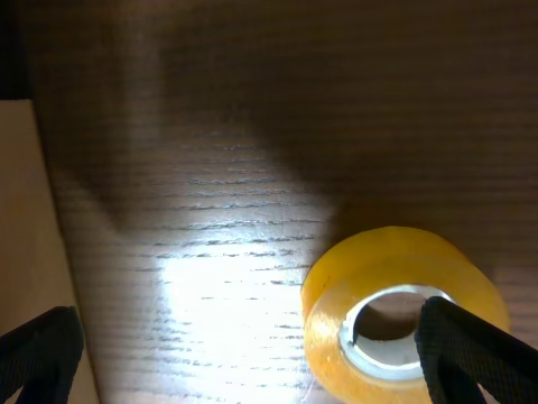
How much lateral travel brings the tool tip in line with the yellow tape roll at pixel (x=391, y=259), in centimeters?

right: 4.1

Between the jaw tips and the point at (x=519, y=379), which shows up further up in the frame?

the jaw tips

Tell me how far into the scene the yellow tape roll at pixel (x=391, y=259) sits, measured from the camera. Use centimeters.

9.7

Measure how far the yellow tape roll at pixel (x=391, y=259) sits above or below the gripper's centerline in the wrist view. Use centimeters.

up: 1.6

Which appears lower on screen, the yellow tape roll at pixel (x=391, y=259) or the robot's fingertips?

the robot's fingertips

